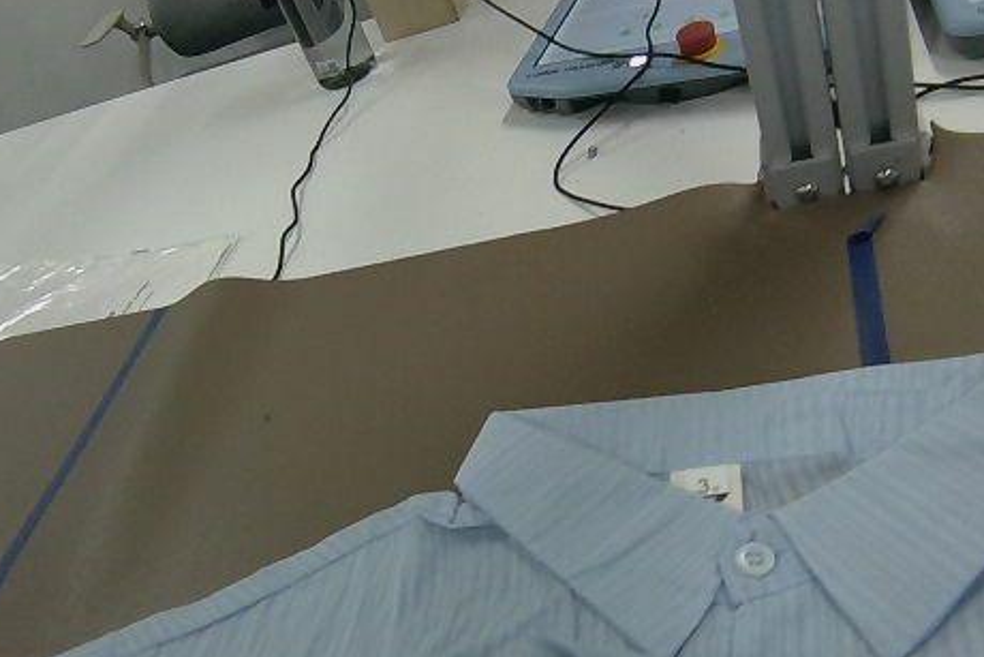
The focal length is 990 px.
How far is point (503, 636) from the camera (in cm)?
34.1
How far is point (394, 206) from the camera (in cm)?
82.7
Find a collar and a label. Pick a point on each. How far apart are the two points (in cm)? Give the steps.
Collar: pixel (961, 446), depth ≈ 32.8 cm
Label: pixel (717, 484), depth ≈ 35.6 cm
Gap in the image plane ≈ 7.5 cm
Depth gap = 35.6 - 32.8 = 2.8 cm
Total distance = sqrt(gap in the image plane^2 + depth gap^2) = sqrt(7.5^2 + 2.8^2) = 8.0 cm
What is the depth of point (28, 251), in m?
1.057
